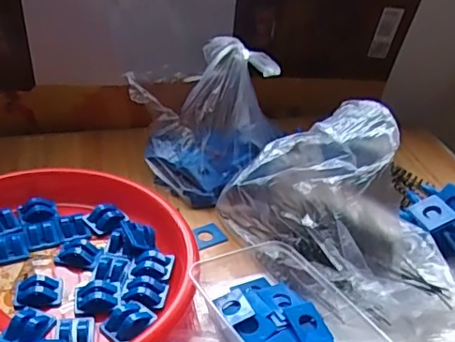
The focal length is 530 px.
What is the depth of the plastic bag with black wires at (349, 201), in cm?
51.3
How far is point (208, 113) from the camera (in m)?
0.554
